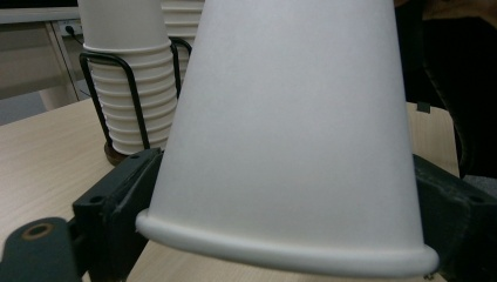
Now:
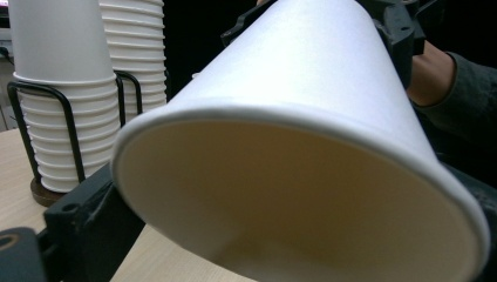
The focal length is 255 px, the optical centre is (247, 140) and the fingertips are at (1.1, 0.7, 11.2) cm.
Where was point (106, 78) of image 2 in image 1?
[162, 44]
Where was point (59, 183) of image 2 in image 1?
[126, 147]
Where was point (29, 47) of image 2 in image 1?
[95, 17]
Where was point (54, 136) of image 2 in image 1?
[121, 103]
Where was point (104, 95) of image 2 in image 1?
[161, 62]
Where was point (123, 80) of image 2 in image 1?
[177, 46]
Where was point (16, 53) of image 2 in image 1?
[84, 24]
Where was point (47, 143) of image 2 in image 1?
[115, 110]
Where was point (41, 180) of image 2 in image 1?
[112, 144]
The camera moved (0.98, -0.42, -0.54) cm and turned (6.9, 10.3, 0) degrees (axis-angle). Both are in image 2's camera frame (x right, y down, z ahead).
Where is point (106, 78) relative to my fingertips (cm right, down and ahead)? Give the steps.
Same point in image 1: (162, 44)
Lens distortion: small
Without the rotation = (162, 44) rotated by (-6.9, -10.3, 0) degrees = (112, 72)
Shift in x = 112 - 106 = 6 px, too small to triangulate
Depth by eye ≈ 24.4 cm
Right of the camera = (x - centre x) · depth / focal length = (106 - 247) · 24.4 / 255 = -13.5 cm
Down from the camera = (y - centre y) · depth / focal length = (78 - 140) · 24.4 / 255 = -5.9 cm
Offset = (right, down, depth) - fingertips = (-13.5, -5.9, 24.4) - (1.1, 0.7, 11.2) = (-14.6, -6.6, 13.2) cm
If I closed now, would that point be between the fingertips? no
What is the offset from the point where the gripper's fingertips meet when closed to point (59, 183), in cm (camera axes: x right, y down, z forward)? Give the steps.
Same point in image 1: (126, 147)
Lens distortion: small
Without the rotation = (126, 147) rotated by (-6.9, -10.3, 0) degrees = (62, 181)
Shift in x = 62 - 59 = 3 px, too small to triangulate
Depth by eye ≈ 25.0 cm
Right of the camera ≈ -18.7 cm
Down from the camera ≈ 4.4 cm
Offset = (right, down, depth) - fingertips = (-18.7, 4.4, 25.0) - (1.1, 0.7, 11.2) = (-19.8, 3.7, 13.8) cm
If I closed now, would that point be between the fingertips? no
